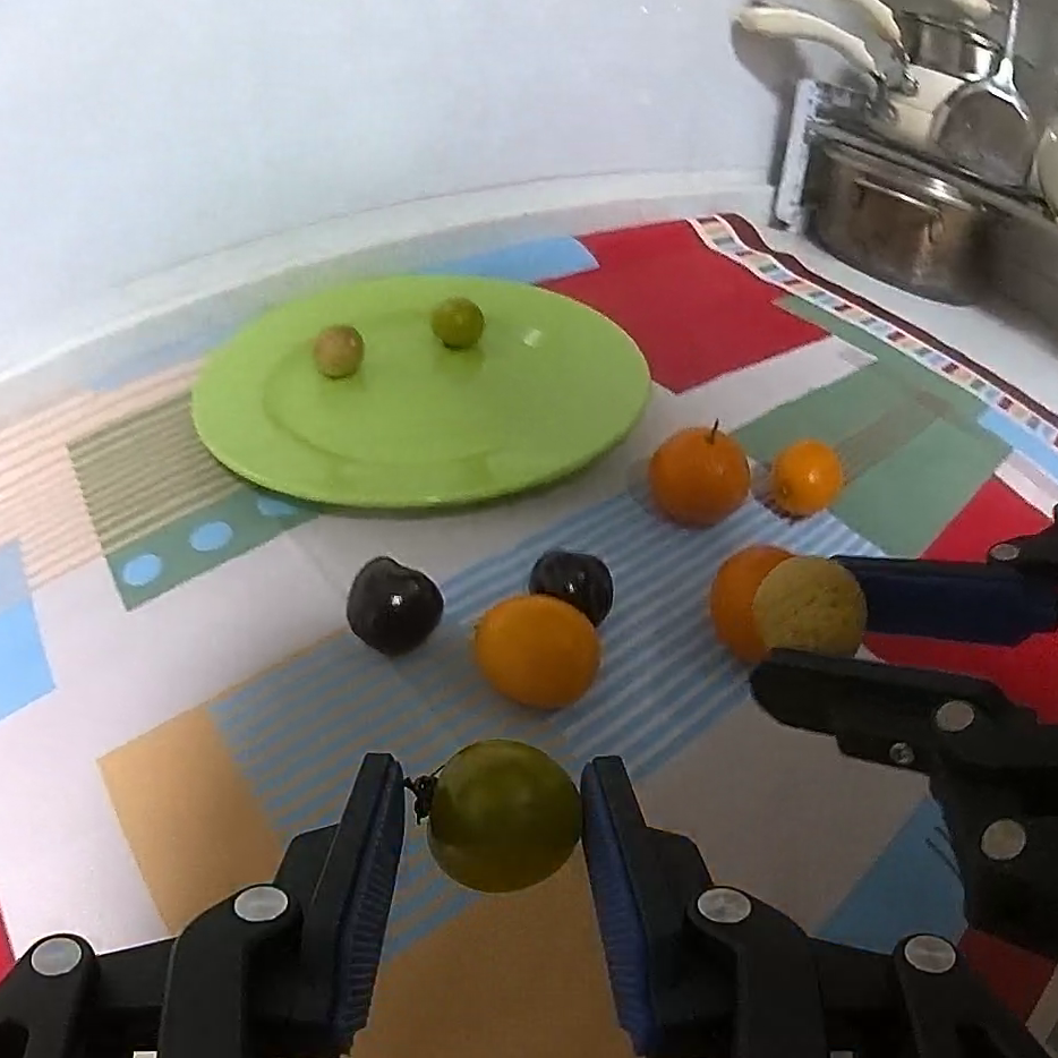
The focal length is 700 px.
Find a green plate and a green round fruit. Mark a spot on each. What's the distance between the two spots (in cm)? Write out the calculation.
Green plate: pixel (579, 420), depth ≈ 29.7 cm
Green round fruit: pixel (502, 813), depth ≈ 11.1 cm
Difference across the image ≈ 12.0 cm
Depth difference = 29.7 − 11.1 = 18.6 cm
Straight-line distance = √(difference across the image² + depth difference²) = √(12.0² + 18.6²) = 22.1 cm
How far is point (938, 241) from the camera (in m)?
0.457
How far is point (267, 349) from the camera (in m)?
0.333
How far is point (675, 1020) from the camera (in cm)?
6.5
